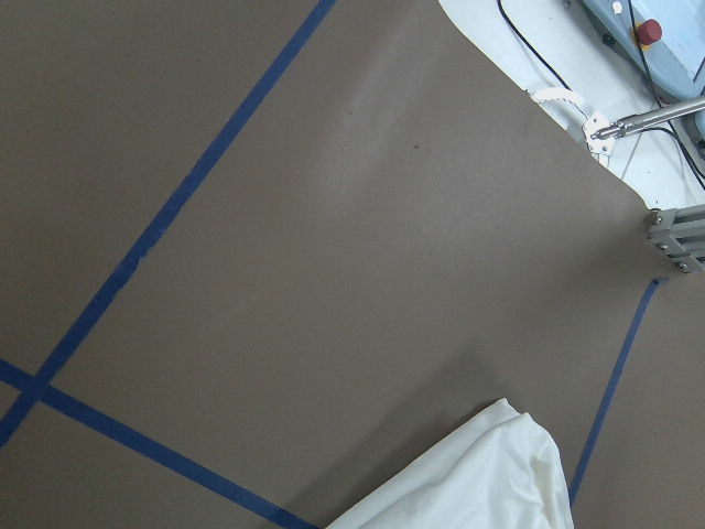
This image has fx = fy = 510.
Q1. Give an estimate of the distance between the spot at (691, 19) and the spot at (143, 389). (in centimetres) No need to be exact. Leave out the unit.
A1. 81

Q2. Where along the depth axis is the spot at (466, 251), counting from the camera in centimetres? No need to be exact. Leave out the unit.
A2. 42

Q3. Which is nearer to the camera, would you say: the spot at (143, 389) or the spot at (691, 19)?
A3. spot at (143, 389)

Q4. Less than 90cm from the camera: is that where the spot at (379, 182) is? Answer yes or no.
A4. Yes.

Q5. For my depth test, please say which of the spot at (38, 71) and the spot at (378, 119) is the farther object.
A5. spot at (378, 119)

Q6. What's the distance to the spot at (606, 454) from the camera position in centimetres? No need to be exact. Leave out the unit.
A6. 46

